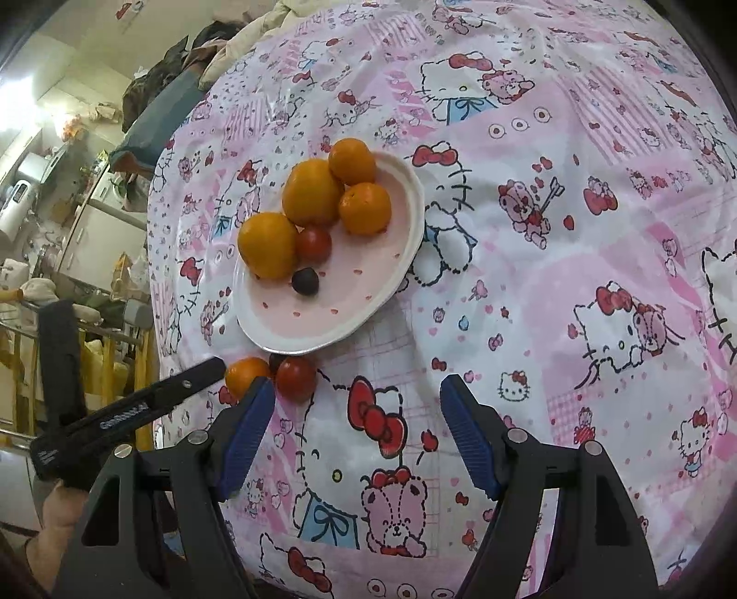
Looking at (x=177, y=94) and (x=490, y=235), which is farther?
(x=177, y=94)

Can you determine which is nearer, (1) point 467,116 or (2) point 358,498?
(2) point 358,498

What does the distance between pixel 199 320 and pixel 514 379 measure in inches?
12.69

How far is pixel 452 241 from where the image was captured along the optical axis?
180 millimetres

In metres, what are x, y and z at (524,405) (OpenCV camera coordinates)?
(0.086, 0.051, 0.122)

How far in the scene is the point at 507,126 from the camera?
0.17m

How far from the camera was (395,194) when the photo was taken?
216 millimetres

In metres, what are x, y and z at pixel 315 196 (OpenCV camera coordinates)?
(-0.035, -0.092, 0.224)

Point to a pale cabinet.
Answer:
(102,231)

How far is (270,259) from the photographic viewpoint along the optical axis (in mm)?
236

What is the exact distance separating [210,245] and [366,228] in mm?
236

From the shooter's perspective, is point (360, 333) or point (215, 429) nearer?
point (215, 429)

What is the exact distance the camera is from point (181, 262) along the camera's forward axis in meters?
0.34

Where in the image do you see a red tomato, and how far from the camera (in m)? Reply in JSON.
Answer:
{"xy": [296, 378], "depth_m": 0.204}

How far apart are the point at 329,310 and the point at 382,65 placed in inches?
13.28

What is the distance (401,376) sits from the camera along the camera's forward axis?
0.587 ft

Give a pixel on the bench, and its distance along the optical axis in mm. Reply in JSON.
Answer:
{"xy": [576, 240], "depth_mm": 147}

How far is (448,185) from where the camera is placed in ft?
0.62

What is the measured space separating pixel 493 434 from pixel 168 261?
536 mm

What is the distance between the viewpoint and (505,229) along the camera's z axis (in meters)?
0.17
